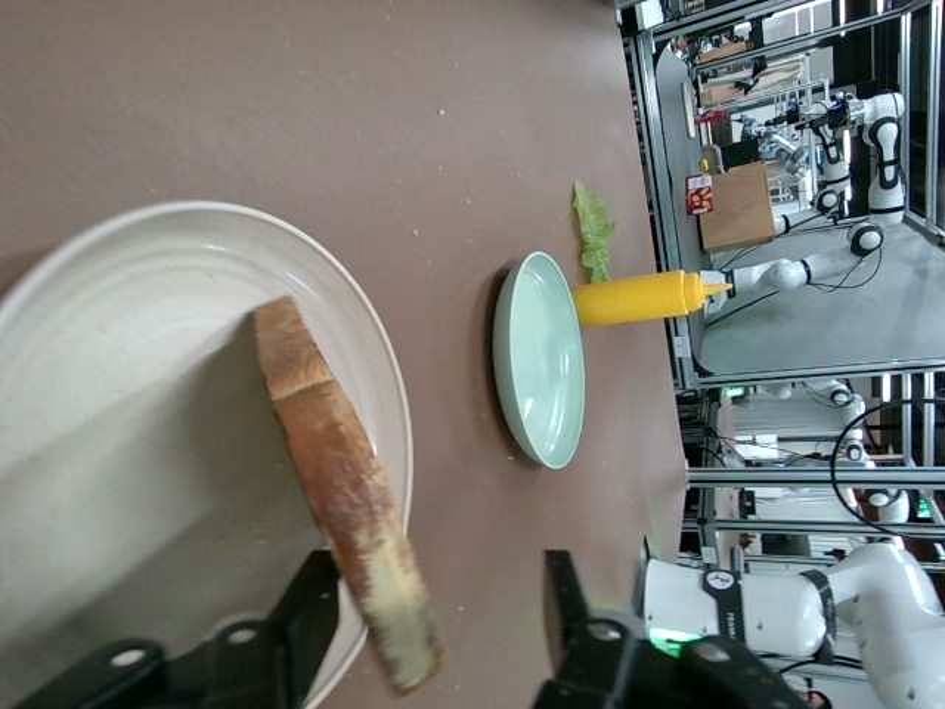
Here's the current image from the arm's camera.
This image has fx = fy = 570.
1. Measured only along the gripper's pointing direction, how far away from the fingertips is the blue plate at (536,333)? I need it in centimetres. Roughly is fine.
That'd be 41cm.
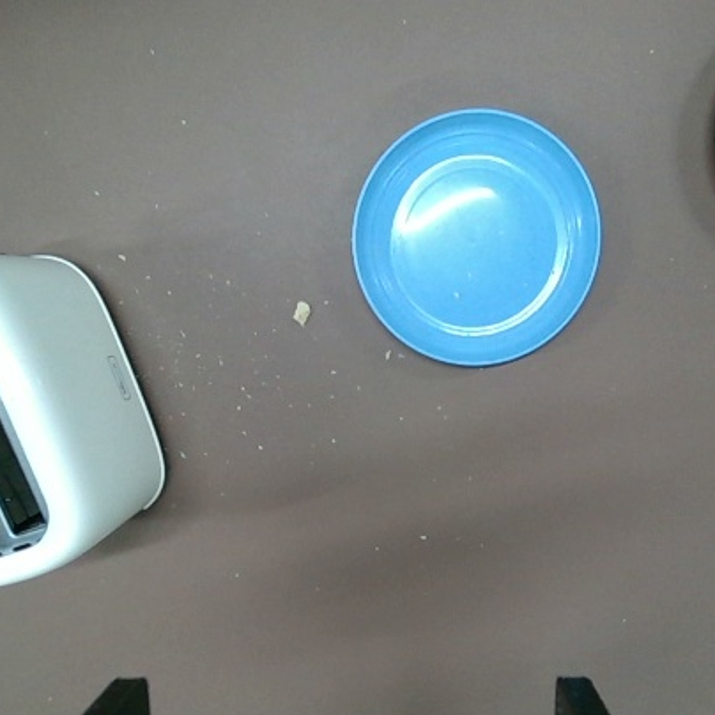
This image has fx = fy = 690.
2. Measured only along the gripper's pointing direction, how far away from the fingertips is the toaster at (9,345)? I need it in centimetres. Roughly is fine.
That'd be 28cm.
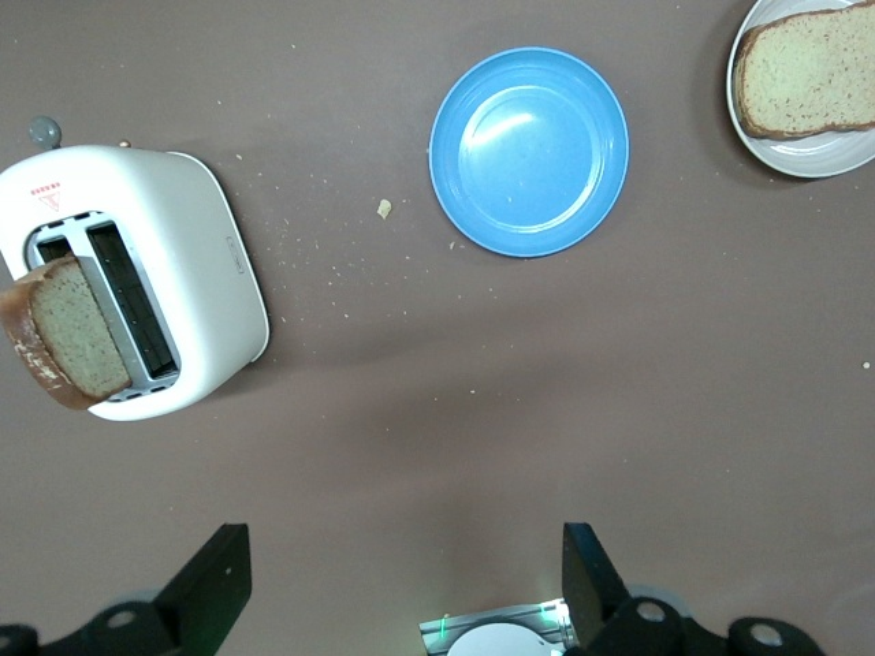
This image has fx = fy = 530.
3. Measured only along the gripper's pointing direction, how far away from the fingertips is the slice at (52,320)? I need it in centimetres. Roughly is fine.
That'd be 21cm.
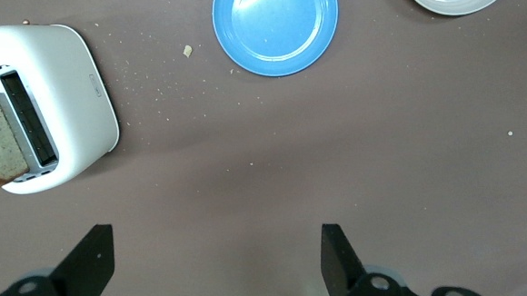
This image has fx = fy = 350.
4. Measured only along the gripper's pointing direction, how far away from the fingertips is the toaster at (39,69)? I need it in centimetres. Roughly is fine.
That'd be 29cm.
